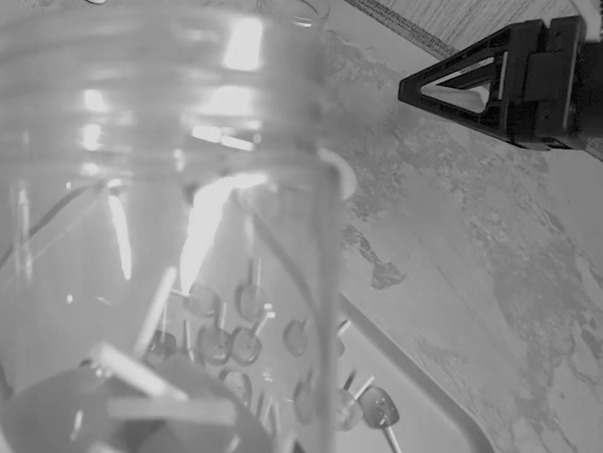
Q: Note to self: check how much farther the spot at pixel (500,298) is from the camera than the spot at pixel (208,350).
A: Roughly 38.2 cm.
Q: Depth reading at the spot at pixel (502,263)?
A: Roughly 46.9 cm.
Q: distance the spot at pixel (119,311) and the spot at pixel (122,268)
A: Roughly 0.5 cm.
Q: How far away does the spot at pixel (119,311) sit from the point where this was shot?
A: Roughly 5.9 cm.
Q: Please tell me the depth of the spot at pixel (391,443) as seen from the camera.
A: Roughly 33.4 cm.
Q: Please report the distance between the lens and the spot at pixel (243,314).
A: Roughly 6.6 cm.
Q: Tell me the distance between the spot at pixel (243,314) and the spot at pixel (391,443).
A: Roughly 29.8 cm.
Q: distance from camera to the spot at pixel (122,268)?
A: Roughly 5.9 cm.
